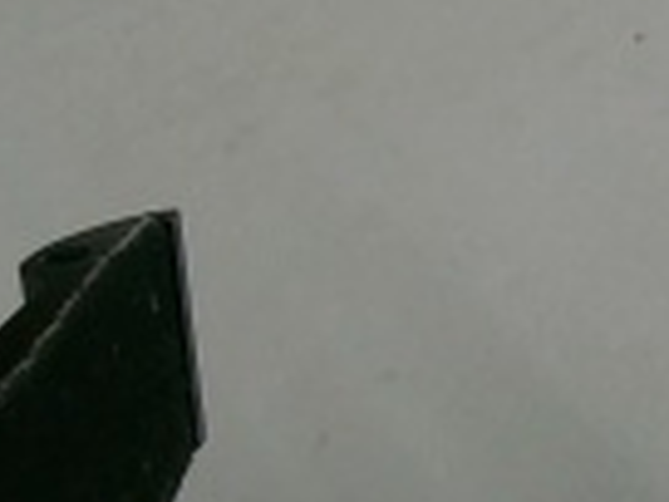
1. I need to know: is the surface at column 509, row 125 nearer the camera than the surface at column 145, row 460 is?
No.
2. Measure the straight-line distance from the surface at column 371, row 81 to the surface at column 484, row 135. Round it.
1 inch.
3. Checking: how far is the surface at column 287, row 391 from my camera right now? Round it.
7 inches.
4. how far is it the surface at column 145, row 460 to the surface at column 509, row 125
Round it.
5 inches.
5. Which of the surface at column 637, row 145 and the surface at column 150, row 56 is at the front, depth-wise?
The surface at column 637, row 145.
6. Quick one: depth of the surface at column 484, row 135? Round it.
8 inches.
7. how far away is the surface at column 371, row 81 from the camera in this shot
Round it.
8 inches.
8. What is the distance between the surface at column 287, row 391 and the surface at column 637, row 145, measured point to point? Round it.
3 inches.
